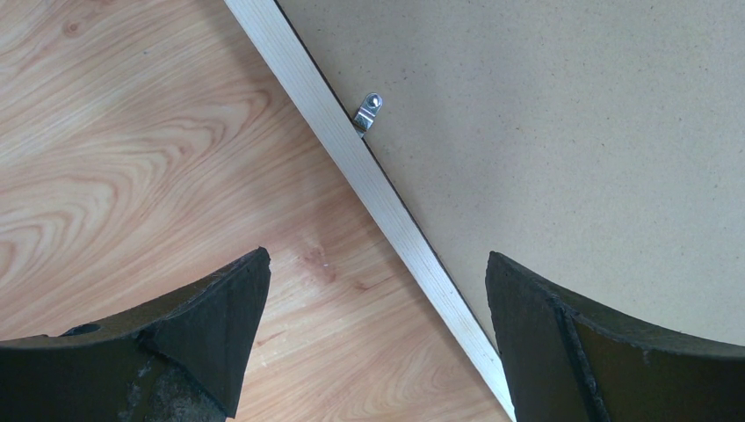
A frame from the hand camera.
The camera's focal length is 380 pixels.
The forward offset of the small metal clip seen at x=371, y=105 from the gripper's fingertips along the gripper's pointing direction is 9.5 cm.
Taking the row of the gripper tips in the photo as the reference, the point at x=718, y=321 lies below it.
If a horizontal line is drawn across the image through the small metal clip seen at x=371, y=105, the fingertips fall below it.
